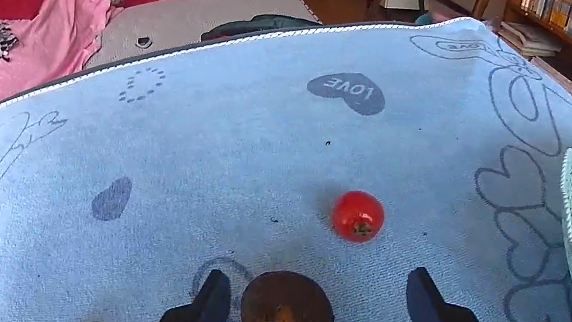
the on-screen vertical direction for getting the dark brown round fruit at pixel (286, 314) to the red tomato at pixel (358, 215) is up
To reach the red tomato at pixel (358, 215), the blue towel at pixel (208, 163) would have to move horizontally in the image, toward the right.
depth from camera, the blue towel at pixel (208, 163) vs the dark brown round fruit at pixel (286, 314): farther
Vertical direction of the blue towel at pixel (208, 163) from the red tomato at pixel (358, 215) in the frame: up
